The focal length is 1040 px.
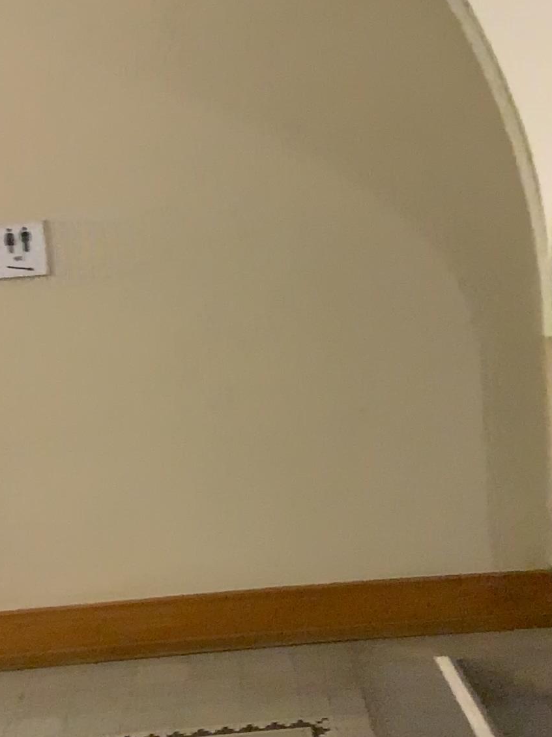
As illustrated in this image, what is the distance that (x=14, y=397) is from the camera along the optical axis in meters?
4.04

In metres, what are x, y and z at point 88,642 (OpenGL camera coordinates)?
(-0.73, -1.07, -4.06)

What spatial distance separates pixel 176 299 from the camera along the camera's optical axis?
13.2ft

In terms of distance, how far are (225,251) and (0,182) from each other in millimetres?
906

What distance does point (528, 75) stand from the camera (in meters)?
3.55

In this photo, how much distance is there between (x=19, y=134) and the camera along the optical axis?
13.0 ft

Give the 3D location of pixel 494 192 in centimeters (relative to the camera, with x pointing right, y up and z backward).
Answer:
(84, 68, -402)

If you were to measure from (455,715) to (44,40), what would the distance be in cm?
283

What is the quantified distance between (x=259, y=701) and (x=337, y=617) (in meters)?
0.66

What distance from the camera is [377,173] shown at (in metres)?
4.01

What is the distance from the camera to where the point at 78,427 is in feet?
13.3

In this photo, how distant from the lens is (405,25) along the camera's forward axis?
13.0ft

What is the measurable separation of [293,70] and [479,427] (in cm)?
157

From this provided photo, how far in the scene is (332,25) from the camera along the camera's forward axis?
3.96 metres

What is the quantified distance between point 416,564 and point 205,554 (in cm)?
83

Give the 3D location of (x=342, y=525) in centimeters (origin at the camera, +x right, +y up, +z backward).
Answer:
(26, -62, -413)

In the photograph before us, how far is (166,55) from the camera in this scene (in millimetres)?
3951
